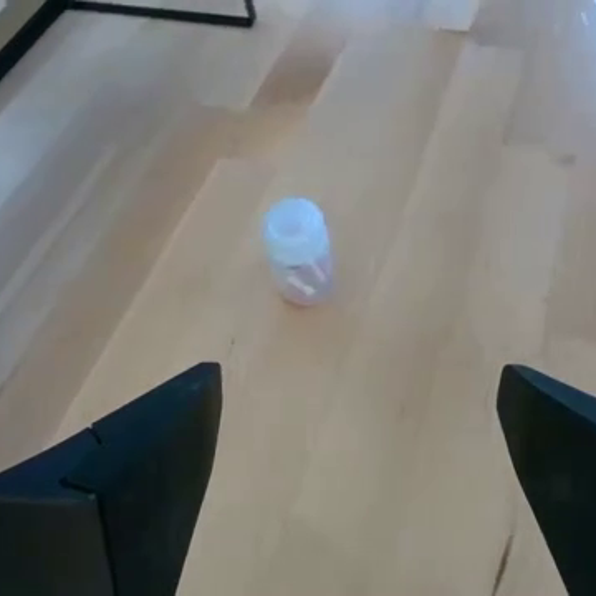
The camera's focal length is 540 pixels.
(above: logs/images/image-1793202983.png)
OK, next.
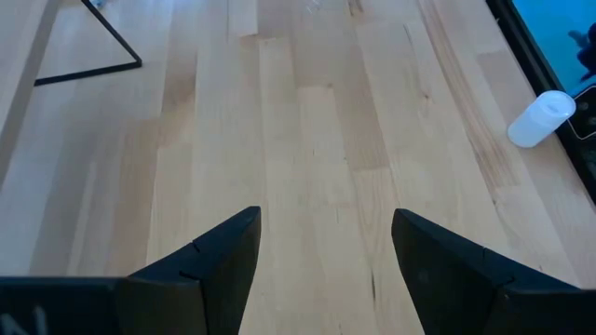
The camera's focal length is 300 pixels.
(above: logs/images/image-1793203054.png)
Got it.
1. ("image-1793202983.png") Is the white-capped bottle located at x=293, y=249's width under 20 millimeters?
No
